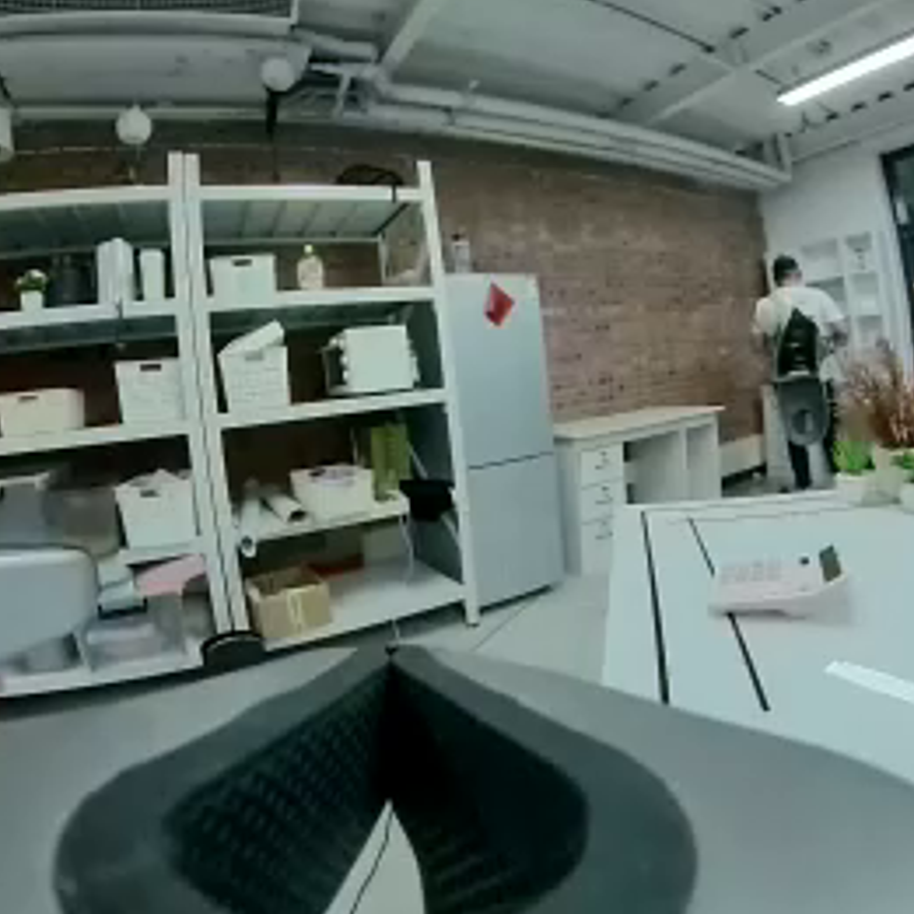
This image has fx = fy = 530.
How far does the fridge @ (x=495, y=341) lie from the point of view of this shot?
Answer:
2.26 metres.
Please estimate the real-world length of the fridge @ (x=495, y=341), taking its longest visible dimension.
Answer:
1.45 metres.
